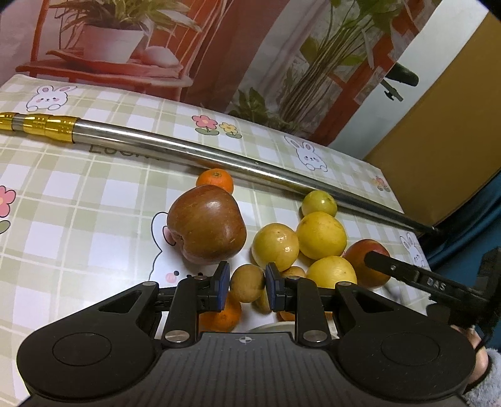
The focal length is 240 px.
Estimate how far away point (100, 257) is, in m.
0.167
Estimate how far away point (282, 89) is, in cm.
55.5
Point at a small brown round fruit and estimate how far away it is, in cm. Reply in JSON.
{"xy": [247, 279], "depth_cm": 14.3}
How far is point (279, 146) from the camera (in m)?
0.395
